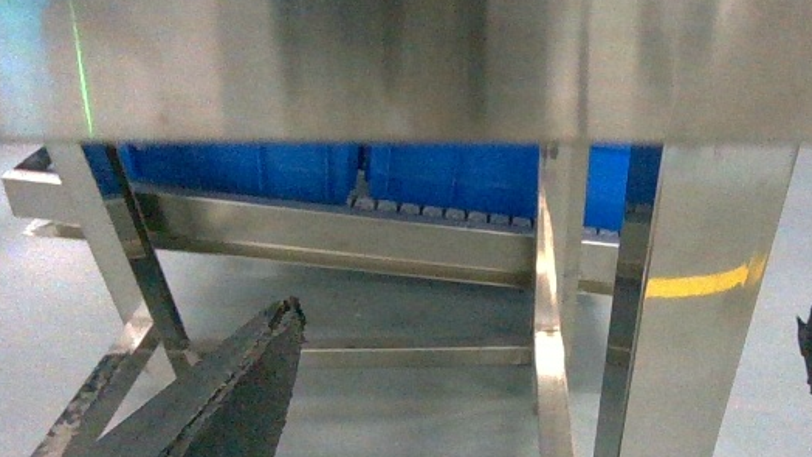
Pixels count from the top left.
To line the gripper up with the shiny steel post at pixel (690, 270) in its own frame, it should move 5.1 centimetres to the right and 5.1 centimetres down.
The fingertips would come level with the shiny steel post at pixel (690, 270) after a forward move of 7.6 centimetres.
